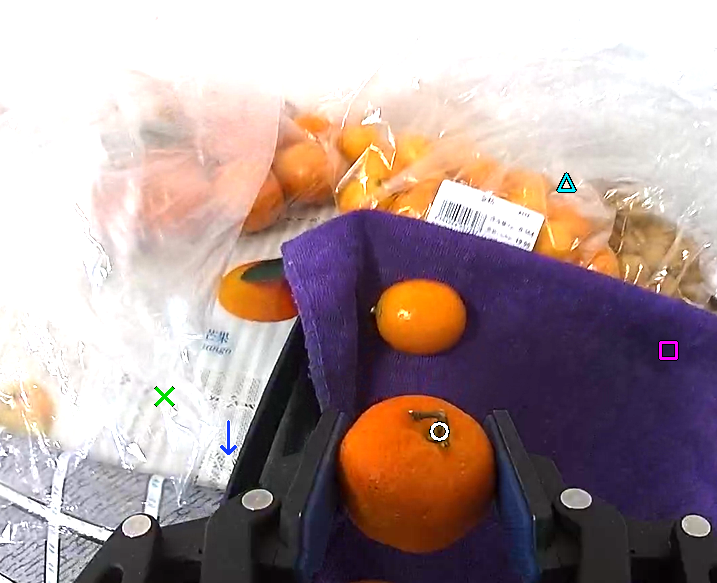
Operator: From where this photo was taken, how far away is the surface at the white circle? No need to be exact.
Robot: approximately 9 centimetres
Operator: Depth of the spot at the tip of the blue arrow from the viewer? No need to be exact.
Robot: approximately 14 centimetres
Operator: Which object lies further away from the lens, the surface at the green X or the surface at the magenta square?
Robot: the surface at the magenta square
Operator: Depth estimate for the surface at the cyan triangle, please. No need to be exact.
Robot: approximately 22 centimetres
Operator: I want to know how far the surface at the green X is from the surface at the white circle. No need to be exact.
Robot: approximately 10 centimetres
